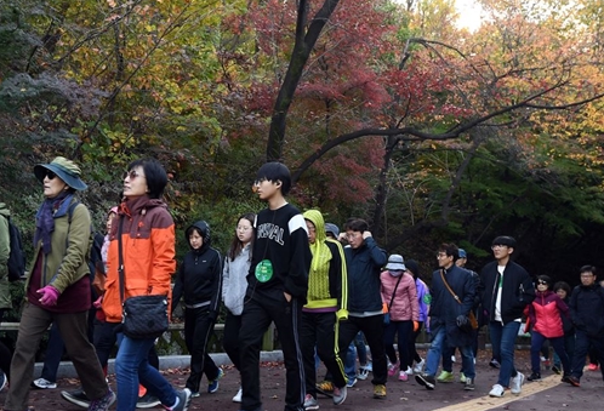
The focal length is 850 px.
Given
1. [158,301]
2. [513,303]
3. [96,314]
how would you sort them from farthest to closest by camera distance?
[513,303] > [96,314] > [158,301]

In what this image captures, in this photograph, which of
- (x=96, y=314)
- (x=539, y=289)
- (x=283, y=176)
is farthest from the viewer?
(x=539, y=289)

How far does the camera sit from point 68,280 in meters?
6.20

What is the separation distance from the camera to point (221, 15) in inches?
626

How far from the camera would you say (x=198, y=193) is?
17396 millimetres

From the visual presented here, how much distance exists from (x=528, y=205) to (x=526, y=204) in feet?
0.19

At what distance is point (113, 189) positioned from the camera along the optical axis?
13.2 m

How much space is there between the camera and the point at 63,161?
6.57 metres

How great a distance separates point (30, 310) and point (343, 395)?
3.71 m

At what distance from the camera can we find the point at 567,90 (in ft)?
74.4

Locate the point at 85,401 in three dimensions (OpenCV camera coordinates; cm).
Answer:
(-191, 173, 752)

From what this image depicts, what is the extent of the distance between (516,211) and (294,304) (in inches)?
923

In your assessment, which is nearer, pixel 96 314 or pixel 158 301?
pixel 158 301

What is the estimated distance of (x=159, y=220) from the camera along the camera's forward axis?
19.2 feet

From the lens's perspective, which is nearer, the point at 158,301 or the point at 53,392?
the point at 158,301

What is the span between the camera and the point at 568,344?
48.2ft

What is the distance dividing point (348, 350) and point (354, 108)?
7535mm

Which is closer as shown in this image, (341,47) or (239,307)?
(239,307)

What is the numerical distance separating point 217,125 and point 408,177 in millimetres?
9535

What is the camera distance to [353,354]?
11.4 metres

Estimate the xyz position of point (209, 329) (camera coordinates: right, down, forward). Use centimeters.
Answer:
(-93, 124, 854)

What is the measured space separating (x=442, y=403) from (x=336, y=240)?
2.29 m

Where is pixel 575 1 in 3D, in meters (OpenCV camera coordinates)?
(10.41, -7.76, 32.29)
